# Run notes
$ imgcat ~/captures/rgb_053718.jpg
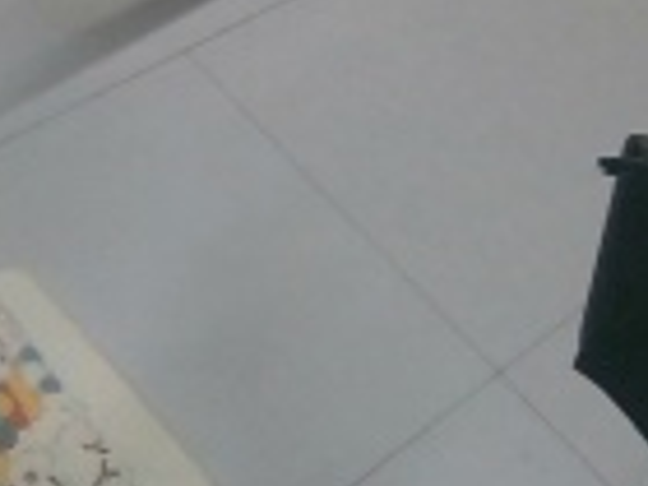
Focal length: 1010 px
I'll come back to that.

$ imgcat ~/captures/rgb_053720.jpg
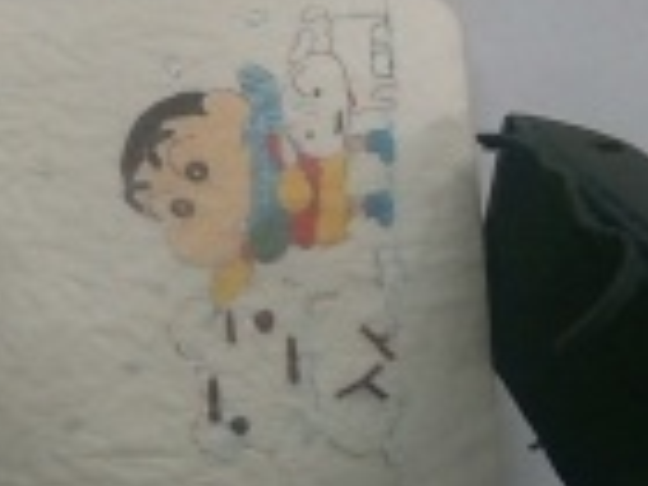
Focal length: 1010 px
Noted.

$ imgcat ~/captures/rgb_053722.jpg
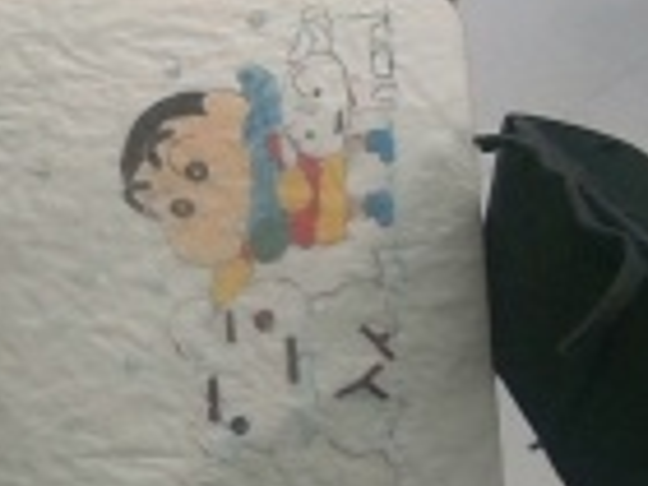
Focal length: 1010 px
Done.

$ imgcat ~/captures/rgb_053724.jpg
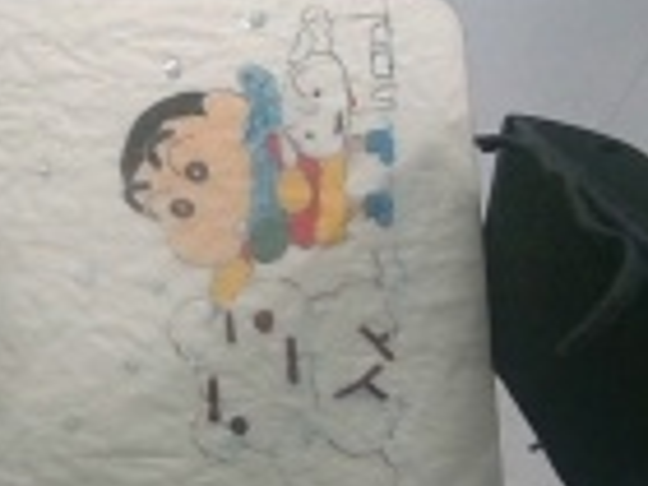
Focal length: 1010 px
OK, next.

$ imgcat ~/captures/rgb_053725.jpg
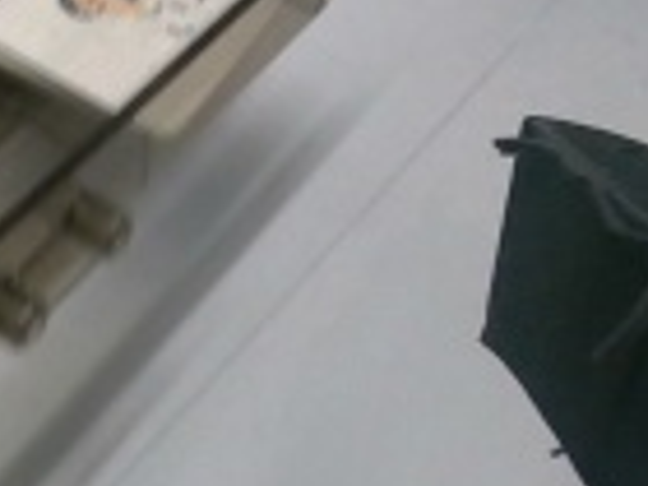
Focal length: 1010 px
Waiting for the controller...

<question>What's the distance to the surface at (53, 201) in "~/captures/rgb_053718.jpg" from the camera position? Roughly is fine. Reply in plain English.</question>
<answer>It's 18 cm away.</answer>
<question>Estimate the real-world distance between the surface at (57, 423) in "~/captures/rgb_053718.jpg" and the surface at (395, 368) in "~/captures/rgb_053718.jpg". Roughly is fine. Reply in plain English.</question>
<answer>About 6 cm apart.</answer>
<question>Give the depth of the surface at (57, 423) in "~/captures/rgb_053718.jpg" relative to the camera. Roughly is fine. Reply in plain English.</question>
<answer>I'd say 16 cm.</answer>
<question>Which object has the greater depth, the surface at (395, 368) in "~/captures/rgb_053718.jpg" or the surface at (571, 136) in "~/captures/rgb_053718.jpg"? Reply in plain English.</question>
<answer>The surface at (571, 136) in "~/captures/rgb_053718.jpg" is the more distant one.</answer>
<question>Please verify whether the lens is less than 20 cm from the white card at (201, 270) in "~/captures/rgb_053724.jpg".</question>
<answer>Yes</answer>
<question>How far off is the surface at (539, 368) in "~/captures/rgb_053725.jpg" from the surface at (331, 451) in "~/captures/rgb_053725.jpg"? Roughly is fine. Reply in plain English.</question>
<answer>13 cm</answer>
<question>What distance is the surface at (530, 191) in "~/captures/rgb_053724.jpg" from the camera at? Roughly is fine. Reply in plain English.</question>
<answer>That's 11 cm.</answer>
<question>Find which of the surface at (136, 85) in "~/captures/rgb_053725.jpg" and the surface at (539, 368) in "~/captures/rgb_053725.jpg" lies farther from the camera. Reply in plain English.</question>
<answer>The surface at (136, 85) in "~/captures/rgb_053725.jpg" sits farther back.</answer>
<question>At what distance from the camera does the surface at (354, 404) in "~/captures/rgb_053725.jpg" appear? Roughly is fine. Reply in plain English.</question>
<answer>The surface at (354, 404) in "~/captures/rgb_053725.jpg" sits about 24 cm away.</answer>
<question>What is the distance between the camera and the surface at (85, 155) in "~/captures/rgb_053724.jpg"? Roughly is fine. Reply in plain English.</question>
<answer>11 cm from the camera.</answer>
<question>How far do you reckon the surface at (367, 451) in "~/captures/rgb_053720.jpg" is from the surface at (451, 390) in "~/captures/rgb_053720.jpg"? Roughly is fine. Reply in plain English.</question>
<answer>1 cm</answer>
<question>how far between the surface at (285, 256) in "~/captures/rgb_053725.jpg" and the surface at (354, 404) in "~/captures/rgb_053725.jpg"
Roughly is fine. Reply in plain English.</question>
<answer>Just about 4 cm.</answer>
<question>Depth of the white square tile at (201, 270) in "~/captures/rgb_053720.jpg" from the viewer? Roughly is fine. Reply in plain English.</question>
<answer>It's about 10 cm away.</answer>
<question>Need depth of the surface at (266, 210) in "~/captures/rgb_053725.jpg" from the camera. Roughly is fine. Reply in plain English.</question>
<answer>27 cm or so.</answer>
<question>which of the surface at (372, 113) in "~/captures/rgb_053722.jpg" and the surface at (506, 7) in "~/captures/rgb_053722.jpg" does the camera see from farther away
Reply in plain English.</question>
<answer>Farther: the surface at (506, 7) in "~/captures/rgb_053722.jpg"</answer>
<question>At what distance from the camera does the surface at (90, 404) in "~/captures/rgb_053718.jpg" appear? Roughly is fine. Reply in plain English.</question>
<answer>Close to 16 cm.</answer>
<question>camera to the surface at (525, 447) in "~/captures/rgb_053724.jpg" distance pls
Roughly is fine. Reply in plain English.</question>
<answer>Around 22 cm.</answer>
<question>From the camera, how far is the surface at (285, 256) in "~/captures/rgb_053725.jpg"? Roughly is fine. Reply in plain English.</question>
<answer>Its depth is about 26 cm.</answer>
